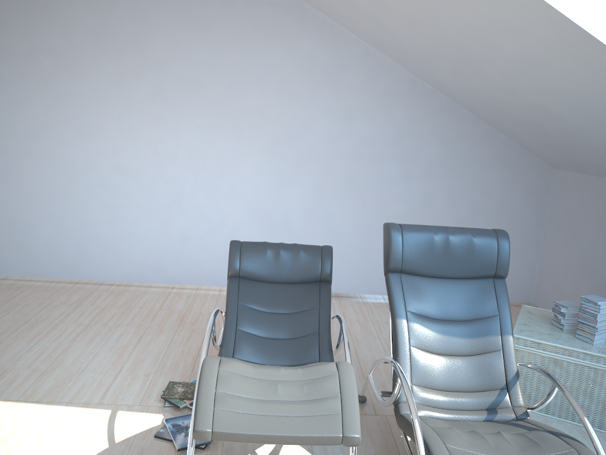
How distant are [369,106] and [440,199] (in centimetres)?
122

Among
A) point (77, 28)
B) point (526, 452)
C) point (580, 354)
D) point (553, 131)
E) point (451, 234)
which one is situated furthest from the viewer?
point (77, 28)

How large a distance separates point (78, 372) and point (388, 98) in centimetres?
369

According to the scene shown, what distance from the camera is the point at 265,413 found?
206cm

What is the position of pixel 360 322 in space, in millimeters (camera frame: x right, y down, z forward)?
(536, 892, 4926)

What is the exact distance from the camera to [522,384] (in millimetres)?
3540

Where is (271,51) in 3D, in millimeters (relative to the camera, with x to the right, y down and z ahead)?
(-302, -1709, 5095)

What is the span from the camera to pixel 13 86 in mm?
5063

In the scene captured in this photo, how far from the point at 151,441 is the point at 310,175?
10.2 feet

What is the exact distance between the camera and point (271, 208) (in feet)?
17.7

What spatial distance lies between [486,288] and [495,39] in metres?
1.47

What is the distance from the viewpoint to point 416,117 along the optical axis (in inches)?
208

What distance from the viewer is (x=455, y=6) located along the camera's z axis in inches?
118

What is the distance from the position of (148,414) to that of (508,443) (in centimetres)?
206

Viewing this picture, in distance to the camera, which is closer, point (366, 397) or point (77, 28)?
point (366, 397)

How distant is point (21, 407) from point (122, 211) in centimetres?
251

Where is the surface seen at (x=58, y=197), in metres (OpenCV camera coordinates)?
(-2.46, -0.30, 5.30)

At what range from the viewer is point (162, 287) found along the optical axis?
218 inches

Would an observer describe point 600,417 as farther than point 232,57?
No

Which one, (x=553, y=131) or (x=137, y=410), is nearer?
(x=137, y=410)

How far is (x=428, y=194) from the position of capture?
5.44 metres

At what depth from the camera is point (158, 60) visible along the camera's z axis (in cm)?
507

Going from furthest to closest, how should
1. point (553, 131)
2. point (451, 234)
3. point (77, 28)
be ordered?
point (77, 28), point (553, 131), point (451, 234)
